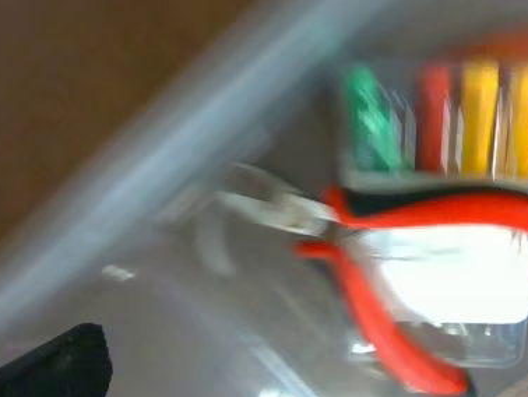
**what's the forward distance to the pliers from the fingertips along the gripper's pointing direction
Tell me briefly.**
Approx. 5.8 cm.

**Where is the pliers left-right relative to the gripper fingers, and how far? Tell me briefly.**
Maybe 5.6 cm right.

